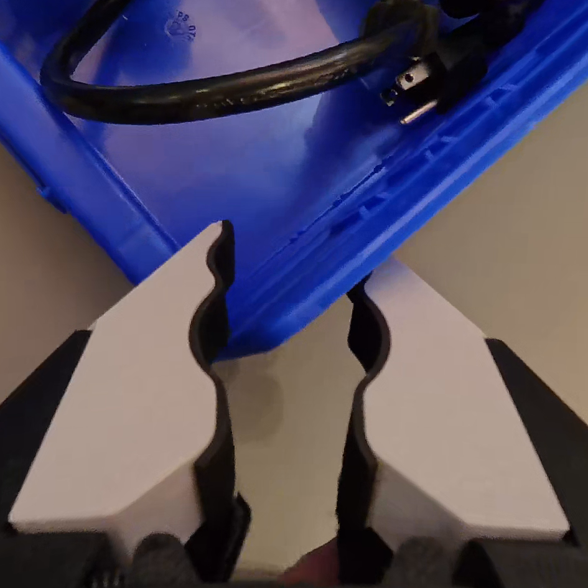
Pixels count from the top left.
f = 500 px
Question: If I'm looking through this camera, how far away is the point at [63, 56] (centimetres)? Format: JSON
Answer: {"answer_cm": 15.1}

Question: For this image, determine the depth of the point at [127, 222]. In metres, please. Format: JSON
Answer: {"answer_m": 0.143}

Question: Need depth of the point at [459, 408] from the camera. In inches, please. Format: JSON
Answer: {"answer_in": 3.1}

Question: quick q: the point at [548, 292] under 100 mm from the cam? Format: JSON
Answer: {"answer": false}

